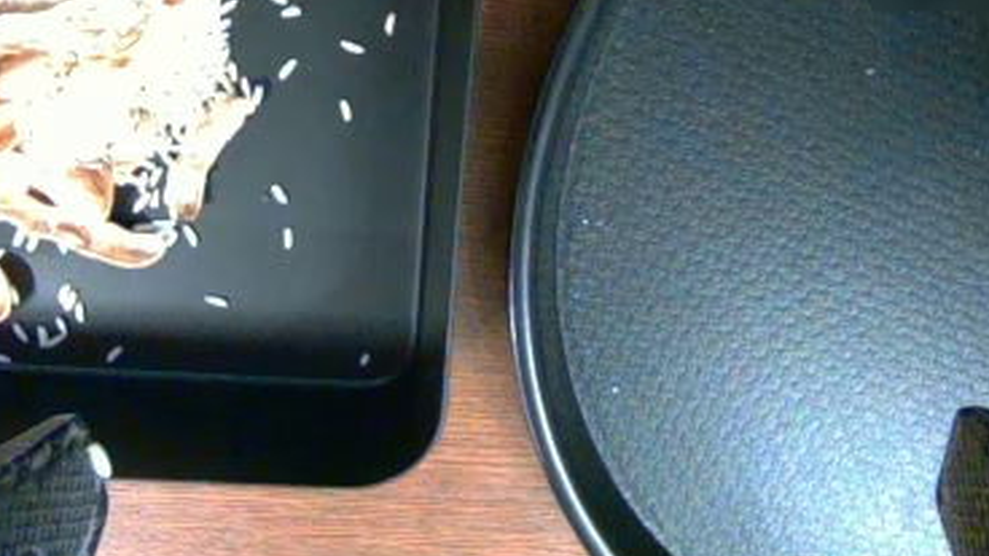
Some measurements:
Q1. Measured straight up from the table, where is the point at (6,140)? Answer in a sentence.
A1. The point at (6,140) is 15 millimetres above the table.

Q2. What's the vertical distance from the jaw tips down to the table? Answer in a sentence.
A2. The fingertips are 172 millimetres off the table.

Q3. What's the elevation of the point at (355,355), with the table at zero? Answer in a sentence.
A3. The point at (355,355) is 0 millimetres above the table.

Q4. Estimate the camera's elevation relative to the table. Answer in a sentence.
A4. The camera is 255 millimetres above the table.

